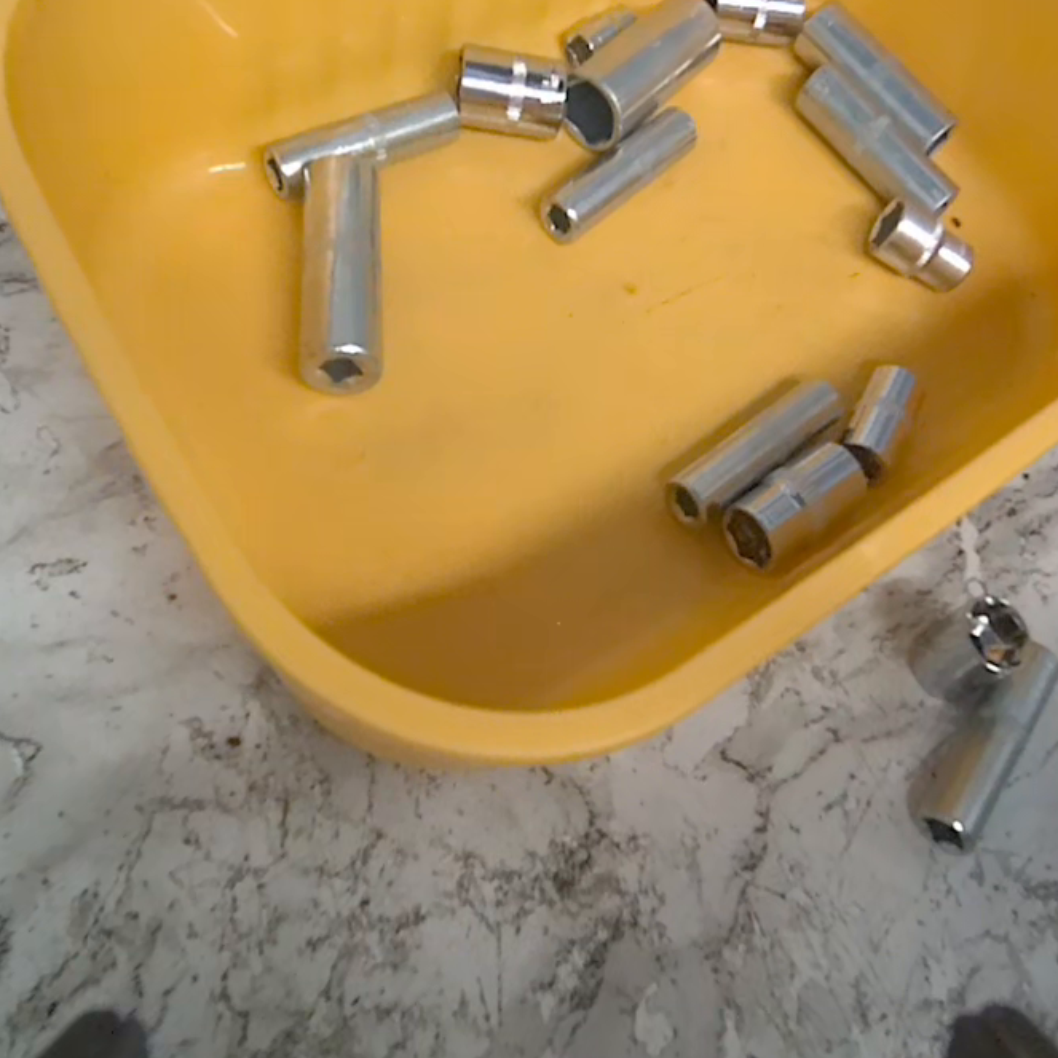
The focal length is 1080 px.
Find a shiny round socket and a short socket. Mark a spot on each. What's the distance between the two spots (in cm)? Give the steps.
Shiny round socket: at (513, 90), depth ≈ 24.3 cm
Short socket: at (789, 508), depth ≈ 21.6 cm
Difference across the image ≈ 10.3 cm
Depth difference = 24.3 - 21.6 = 2.7 cm
Straight-line distance = √(difference across the image² + depth difference²) = √(10.3² + 2.7²) = 10.6 cm
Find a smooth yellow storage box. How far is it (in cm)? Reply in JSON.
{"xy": [438, 541], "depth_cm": 20.8}
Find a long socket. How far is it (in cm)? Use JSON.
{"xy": [800, 409], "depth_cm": 23.2}
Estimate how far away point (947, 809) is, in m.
0.203
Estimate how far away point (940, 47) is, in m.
0.277
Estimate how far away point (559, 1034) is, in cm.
17.9
